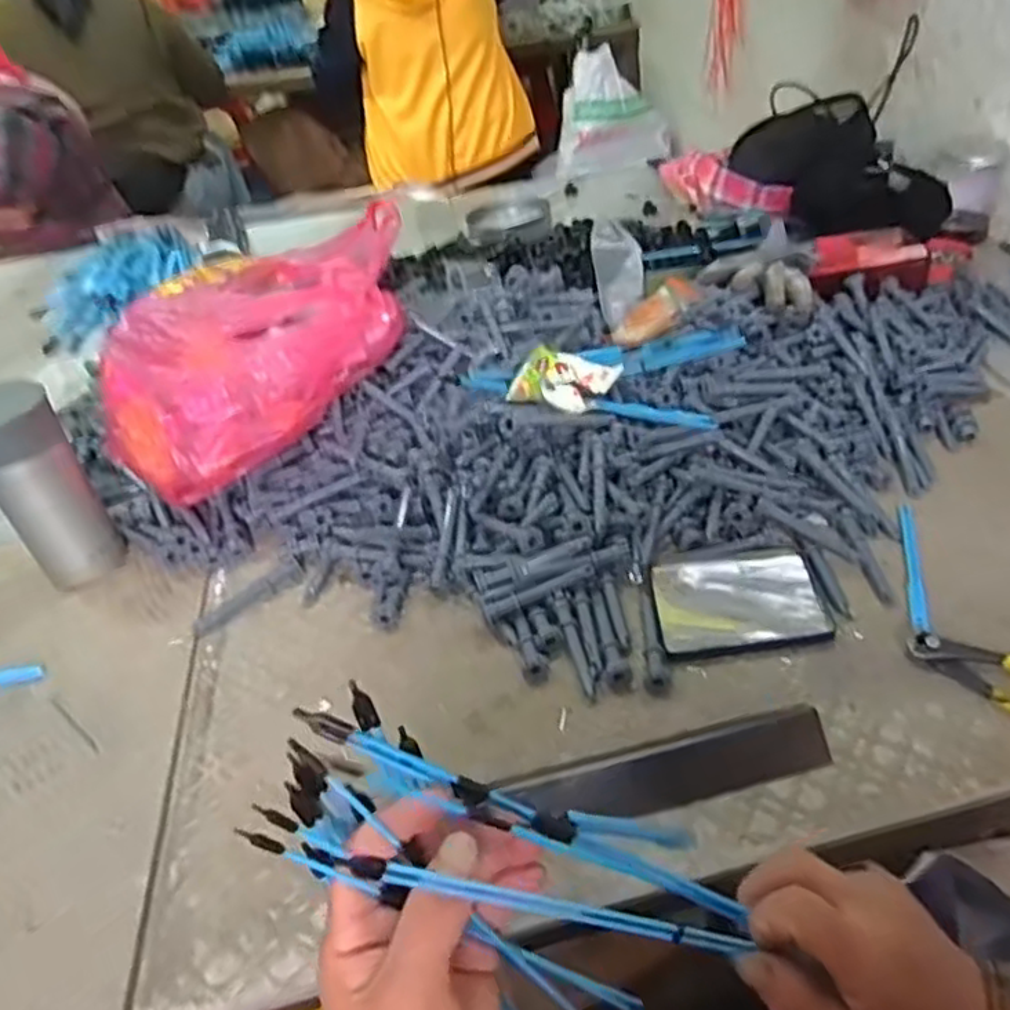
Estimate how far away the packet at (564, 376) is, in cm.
76.7
